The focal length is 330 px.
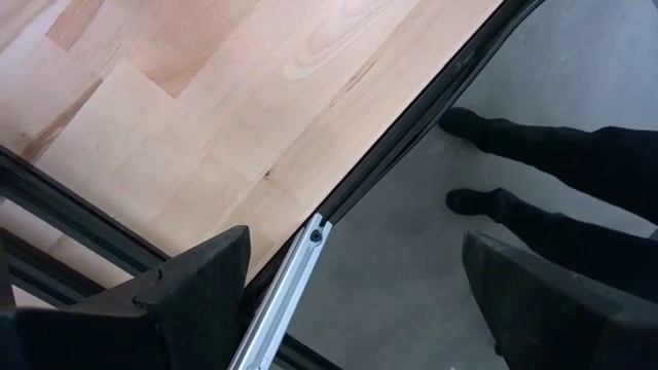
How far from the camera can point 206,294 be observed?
0.075m

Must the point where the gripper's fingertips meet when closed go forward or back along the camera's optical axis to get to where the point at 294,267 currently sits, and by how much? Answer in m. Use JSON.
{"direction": "forward", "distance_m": 0.157}

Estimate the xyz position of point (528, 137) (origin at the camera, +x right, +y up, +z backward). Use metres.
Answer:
(0.530, 0.135, -0.887)

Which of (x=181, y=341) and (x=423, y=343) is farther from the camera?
(x=423, y=343)

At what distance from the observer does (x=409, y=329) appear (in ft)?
4.548

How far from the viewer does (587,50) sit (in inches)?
47.74

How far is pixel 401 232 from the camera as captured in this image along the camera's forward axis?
126.0 cm

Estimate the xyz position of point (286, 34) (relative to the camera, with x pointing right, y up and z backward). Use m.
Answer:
(-0.034, 0.117, -0.254)

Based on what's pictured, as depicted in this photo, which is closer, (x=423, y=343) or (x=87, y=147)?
(x=87, y=147)

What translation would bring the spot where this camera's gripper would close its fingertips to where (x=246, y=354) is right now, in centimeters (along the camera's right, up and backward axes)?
(-6.7, -9.1, -11.0)

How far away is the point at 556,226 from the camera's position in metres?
0.850

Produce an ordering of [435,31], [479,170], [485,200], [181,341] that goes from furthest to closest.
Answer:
[479,170]
[485,200]
[435,31]
[181,341]

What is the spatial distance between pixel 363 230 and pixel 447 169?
0.385 metres

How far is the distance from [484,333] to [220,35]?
1630 millimetres

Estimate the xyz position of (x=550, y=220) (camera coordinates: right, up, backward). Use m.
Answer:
(0.587, -0.088, -0.885)

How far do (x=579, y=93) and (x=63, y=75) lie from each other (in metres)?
1.543

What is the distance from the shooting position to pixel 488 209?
1139 mm

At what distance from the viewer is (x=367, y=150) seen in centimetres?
28.9

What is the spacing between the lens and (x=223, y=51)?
0.818 ft

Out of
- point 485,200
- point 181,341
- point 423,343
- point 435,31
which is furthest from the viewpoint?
point 423,343

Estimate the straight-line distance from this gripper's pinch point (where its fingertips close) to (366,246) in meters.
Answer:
1.161

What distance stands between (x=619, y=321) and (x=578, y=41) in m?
1.526

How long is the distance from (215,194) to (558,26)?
139.9 centimetres

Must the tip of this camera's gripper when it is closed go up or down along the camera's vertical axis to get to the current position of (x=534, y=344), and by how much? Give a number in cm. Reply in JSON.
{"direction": "down", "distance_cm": 1.8}

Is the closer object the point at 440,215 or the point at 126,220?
the point at 126,220

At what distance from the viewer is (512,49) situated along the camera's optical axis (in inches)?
45.66

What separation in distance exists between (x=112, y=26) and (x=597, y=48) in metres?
1.559
